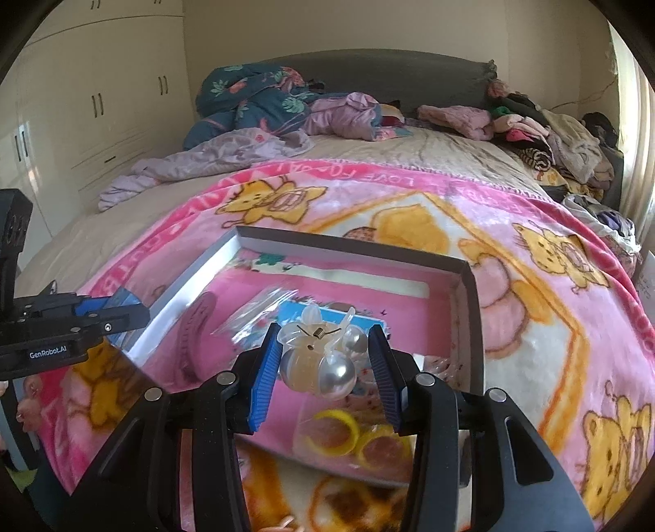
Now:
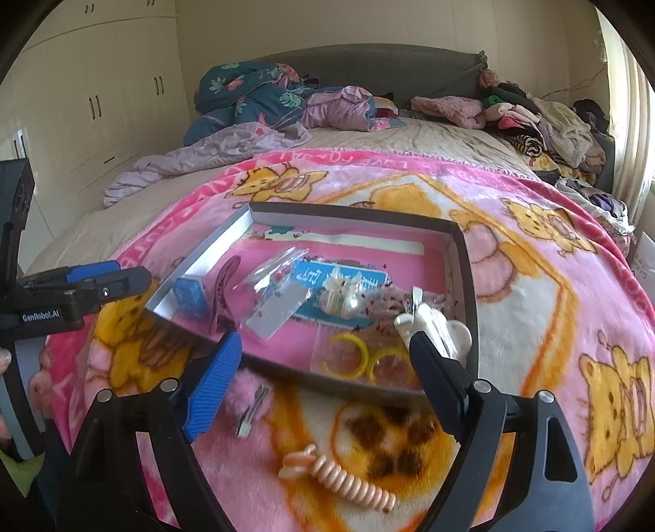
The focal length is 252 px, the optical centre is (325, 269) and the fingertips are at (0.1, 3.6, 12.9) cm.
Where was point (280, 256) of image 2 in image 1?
[264, 299]
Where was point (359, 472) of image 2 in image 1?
out of view
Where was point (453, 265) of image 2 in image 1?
[461, 313]
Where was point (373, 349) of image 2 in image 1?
[364, 427]
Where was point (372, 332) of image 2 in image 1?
[363, 408]
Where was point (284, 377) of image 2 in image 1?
[263, 447]
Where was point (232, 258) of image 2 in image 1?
[206, 297]
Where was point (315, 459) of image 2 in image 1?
[293, 529]
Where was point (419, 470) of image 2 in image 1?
out of view
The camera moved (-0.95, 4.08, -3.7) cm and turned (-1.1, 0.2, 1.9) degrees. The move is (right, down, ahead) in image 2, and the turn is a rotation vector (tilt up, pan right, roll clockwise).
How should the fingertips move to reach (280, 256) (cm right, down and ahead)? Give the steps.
In image 1: (264, 299)
Lens distortion: small
Corrected for the turn = (264, 299) rotated by (1.1, -0.2, -1.9) degrees = (264, 296)
Disparity in y = 296 - 256 = 40 px
Pixels from centre = 296 - 269 = 27 px
Depth = (focal length · move down - pixels from centre · move ahead) / disparity = (252 · 4.08 - 27 · (-3.7)) / 40 = (1028.16 - (-99.9)) / 40 = 1128.06 / 40 = 28.2 cm
Right of the camera = (x - centre x) · depth / focal length = (280 - 325) · 28.2 / 252 = -5.0 cm
Down from the camera = (y - centre y) · depth / focal length = (256 - 269) · 28.2 / 252 = -1.5 cm
Offset = (right, down, depth) - fingertips = (-5.0, -1.5, 28.2) - (0.1, 3.6, 12.9) = (-5.1, -5.1, 15.3) cm
Would the fingertips close on that exact spot? no
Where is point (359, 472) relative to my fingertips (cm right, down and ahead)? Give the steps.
In image 1: out of view, so can't triangulate
Depth ≈ 13.1 cm
Right of the camera ≈ 2.3 cm
Down from the camera ≈ 14.1 cm
Offset = (right, down, depth) - fingertips = (2.3, 14.1, 13.1) - (0.1, 3.6, 12.9) = (2.2, 10.5, 0.2) cm
Would the fingertips close on that exact spot? no
